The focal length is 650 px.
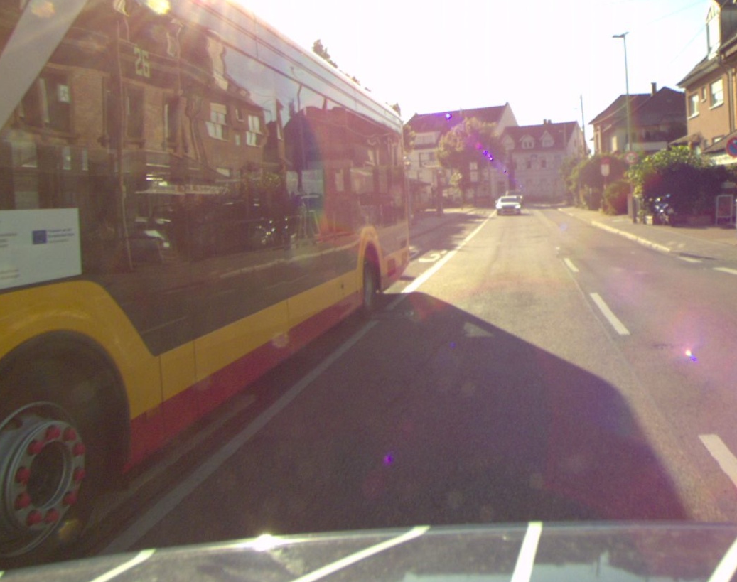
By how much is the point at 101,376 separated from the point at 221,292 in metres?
1.26

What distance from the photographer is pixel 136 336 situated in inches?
154

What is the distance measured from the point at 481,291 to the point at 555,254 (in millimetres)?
6768

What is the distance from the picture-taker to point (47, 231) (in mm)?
6290

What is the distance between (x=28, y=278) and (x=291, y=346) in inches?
122

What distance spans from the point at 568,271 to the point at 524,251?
571 cm

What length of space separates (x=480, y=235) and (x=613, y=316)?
1924 centimetres

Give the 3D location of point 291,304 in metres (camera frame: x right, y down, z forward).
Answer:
(-0.57, 0.09, 6.12)

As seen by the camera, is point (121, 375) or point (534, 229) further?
point (534, 229)

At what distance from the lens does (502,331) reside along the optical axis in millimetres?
7984

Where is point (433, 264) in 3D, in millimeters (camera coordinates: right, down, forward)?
(1853, -681, 16929)

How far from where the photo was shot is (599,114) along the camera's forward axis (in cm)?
5925

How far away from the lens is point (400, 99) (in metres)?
70.9

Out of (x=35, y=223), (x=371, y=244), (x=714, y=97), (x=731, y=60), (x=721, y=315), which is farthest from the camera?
(x=714, y=97)

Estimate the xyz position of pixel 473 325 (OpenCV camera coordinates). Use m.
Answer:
(1.46, 0.46, 8.54)

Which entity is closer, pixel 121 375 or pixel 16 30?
pixel 16 30

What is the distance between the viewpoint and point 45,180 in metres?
6.24

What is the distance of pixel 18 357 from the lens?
3134mm

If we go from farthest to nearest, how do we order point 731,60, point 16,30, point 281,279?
1. point 731,60
2. point 281,279
3. point 16,30

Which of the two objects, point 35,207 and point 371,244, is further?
point 371,244

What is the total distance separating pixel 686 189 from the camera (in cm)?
2584

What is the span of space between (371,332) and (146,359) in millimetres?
4929

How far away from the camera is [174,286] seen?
430cm
